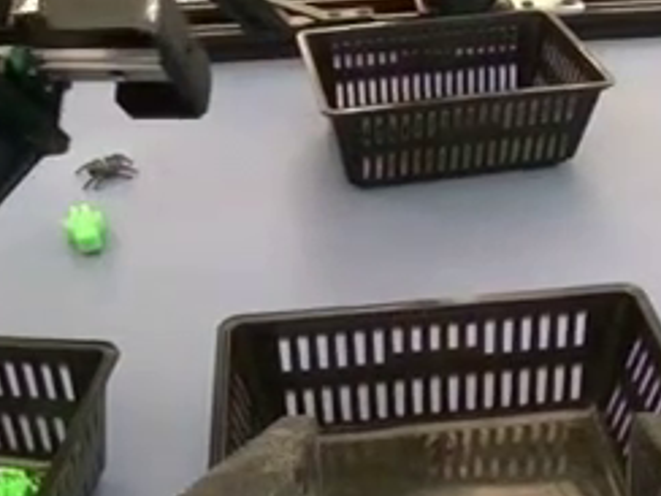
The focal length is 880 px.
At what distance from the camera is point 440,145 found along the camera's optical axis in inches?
18.50

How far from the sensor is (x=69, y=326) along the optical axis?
0.41m

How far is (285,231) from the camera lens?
1.510 ft

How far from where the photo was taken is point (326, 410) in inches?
13.06

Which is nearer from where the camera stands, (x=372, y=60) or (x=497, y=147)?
(x=497, y=147)

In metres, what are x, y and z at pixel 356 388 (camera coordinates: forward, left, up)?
(0.328, -0.010, -0.053)

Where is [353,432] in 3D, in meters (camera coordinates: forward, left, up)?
(0.334, -0.009, -0.071)

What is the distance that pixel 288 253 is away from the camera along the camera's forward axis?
0.44 m

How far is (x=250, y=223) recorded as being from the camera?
46.7cm

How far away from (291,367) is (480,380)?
72 millimetres

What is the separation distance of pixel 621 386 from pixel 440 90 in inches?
11.11

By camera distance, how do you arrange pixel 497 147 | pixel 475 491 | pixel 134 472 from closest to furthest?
pixel 475 491 < pixel 134 472 < pixel 497 147

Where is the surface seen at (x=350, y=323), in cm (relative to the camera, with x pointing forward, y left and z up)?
(31.9, -0.8, -2.8)

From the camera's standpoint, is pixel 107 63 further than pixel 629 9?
No

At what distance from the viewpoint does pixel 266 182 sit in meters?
0.50

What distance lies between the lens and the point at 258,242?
0.45 m

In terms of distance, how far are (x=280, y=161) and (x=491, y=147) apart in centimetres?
12.2

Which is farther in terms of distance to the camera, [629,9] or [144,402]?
[629,9]

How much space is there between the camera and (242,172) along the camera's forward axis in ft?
1.68

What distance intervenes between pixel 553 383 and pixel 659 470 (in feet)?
0.81

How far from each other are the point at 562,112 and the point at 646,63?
0.554 ft

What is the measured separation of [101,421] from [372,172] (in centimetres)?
21.9

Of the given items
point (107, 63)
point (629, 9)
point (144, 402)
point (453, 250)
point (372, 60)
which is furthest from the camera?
point (629, 9)
